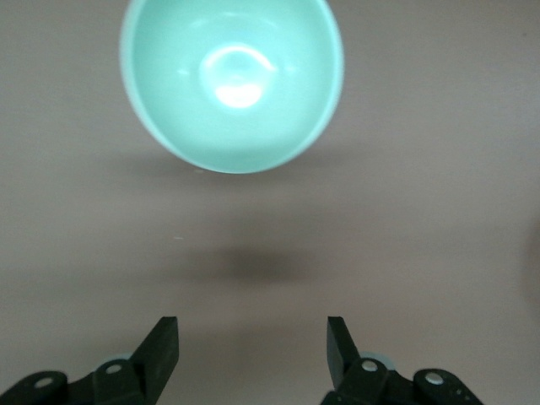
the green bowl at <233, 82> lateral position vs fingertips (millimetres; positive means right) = -19
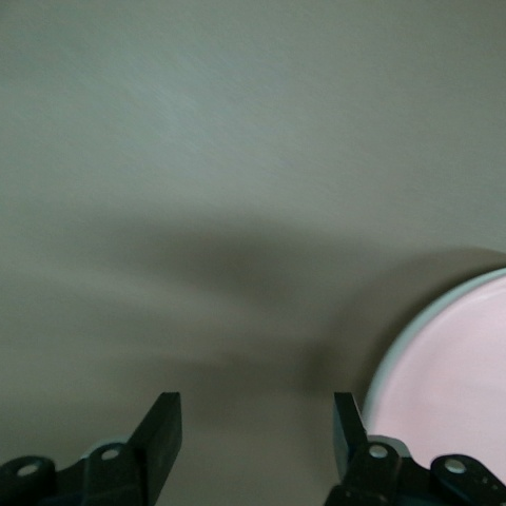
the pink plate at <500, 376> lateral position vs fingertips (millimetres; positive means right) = 144
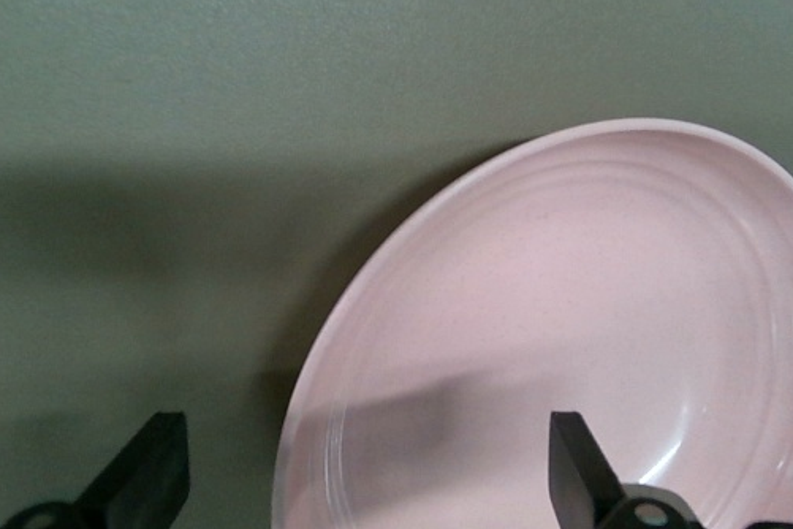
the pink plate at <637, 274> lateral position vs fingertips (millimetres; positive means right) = 84
